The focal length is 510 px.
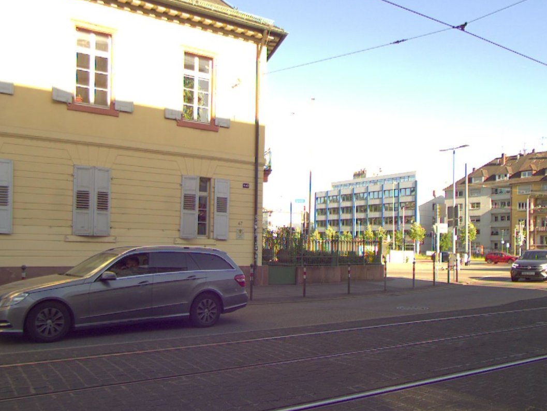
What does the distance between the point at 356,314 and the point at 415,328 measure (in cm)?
221

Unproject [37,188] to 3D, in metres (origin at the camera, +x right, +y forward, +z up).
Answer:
(-6.88, 14.59, 0.48)

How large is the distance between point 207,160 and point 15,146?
238 inches

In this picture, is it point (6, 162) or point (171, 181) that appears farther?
point (171, 181)

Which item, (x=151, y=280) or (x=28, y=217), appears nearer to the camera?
(x=151, y=280)

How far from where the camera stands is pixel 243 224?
60.3 ft

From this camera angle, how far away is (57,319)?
7833 mm

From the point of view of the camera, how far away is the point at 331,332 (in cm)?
812

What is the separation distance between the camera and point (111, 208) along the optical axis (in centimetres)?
1576

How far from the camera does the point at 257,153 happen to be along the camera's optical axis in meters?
18.8

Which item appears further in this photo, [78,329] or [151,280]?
[151,280]

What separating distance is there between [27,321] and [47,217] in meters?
7.13

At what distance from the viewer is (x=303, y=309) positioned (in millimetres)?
11782

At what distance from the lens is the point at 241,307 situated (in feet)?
33.1

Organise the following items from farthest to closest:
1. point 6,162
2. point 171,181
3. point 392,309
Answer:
point 171,181, point 6,162, point 392,309

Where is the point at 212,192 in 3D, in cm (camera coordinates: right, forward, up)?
(-212, 1769, 43)

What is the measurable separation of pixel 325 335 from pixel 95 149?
10.5m

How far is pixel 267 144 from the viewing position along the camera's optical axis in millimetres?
21454

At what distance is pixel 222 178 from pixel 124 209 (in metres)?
3.64

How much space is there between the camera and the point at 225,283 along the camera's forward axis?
32.5ft

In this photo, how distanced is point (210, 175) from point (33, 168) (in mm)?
5692

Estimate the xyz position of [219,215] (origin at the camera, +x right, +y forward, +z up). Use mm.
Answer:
(-1915, 17712, -340)

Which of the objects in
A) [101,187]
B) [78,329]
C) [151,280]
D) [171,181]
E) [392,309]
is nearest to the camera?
[78,329]
